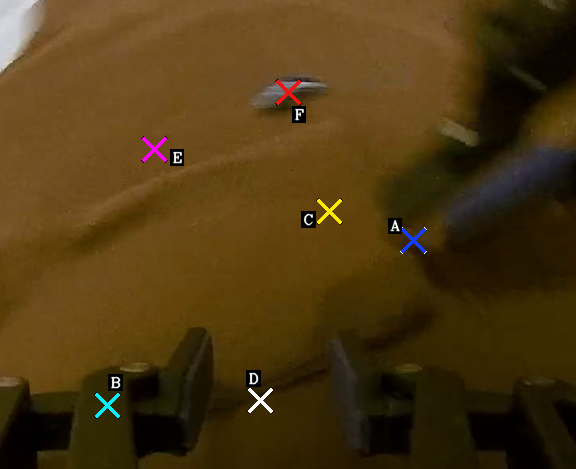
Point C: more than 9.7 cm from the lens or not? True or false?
True
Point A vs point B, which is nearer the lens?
Point B
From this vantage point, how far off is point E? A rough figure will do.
Roughly 26 cm
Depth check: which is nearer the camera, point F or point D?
Point D
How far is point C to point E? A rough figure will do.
Roughly 9 cm
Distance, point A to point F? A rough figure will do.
Roughly 10 cm
